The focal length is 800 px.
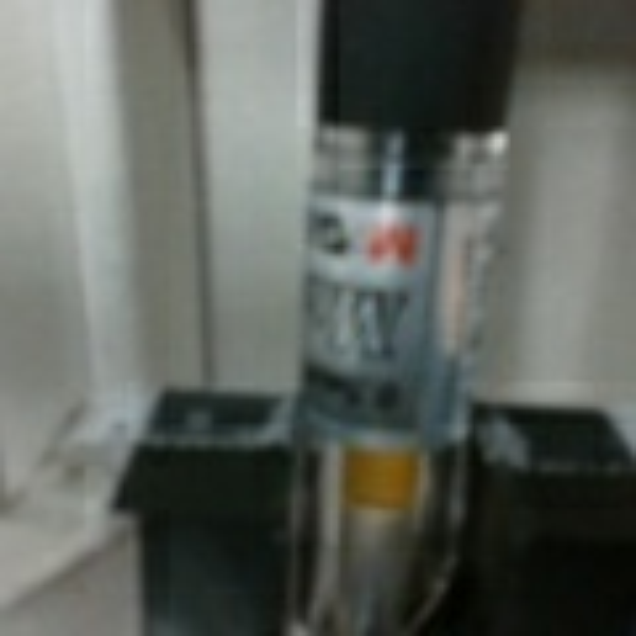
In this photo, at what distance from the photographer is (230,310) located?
0.304ft

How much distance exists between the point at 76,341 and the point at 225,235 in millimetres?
25

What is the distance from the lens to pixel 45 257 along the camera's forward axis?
3.73 inches

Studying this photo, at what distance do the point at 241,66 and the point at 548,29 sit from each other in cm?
3.0

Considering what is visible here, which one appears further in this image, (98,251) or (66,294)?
(66,294)

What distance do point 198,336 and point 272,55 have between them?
0.03 metres

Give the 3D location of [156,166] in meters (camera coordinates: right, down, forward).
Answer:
(-0.018, -0.017, 0.078)

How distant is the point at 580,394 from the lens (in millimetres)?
90

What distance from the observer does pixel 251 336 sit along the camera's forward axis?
94 mm

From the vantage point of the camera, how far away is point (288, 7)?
0.08 meters

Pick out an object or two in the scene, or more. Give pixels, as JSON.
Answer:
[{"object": "pen", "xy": [384, 331]}]

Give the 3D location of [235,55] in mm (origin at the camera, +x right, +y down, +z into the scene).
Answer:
(-11, -29, 82)

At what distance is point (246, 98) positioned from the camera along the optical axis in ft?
0.27

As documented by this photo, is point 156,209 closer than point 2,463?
Yes

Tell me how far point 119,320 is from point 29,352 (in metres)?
0.03

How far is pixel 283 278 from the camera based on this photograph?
90mm

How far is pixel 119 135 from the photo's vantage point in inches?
2.84
